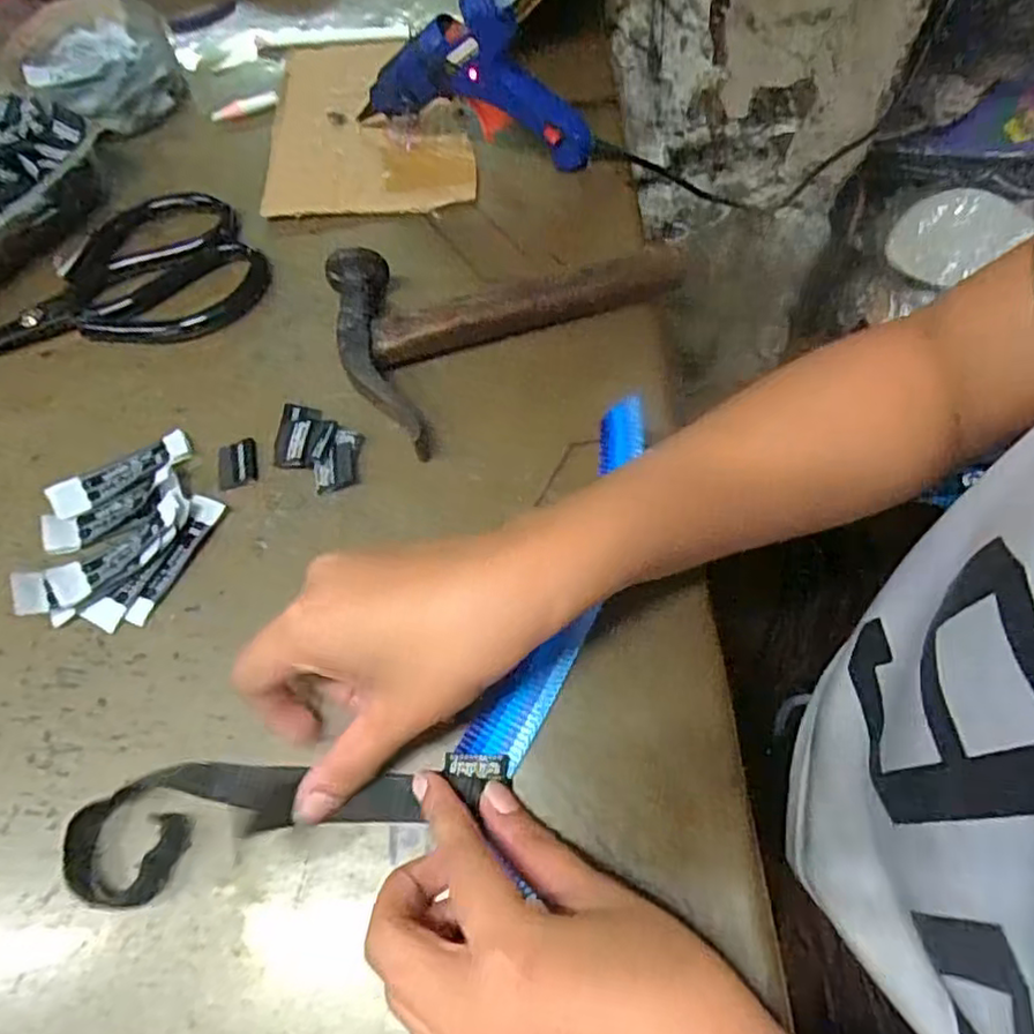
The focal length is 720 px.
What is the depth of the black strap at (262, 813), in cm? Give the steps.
Edge pixels: (64, 881), (409, 775)
Real span ≈ 13.5 cm
Apparent span = √((409 − 64)² + (881 − 775)²) = 361 px
Distance = focal length × real span / apparent span = 720 × 13.5 / 361 = 26.9 cm
